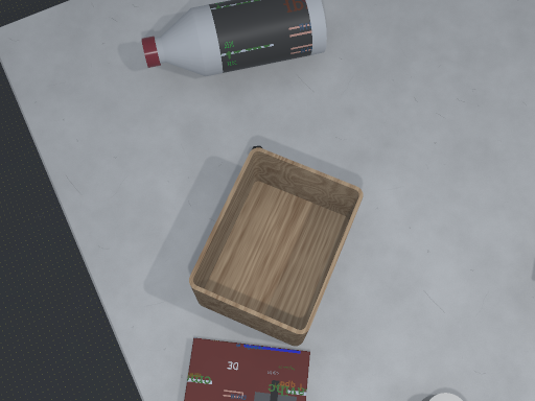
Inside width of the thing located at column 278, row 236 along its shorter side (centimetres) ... 10.1 cm
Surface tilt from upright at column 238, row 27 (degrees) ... 67°
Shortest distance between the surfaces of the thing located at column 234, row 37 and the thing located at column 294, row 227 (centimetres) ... 11.2 cm
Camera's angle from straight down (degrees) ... 20°
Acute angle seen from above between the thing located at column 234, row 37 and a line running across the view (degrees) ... 14°
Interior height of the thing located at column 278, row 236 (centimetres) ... 7.3 cm
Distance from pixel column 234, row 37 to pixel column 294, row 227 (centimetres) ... 19.4 cm
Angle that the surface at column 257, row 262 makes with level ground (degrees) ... 0°
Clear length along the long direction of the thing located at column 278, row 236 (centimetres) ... 13.2 cm
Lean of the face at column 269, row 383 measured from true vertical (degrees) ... 90°
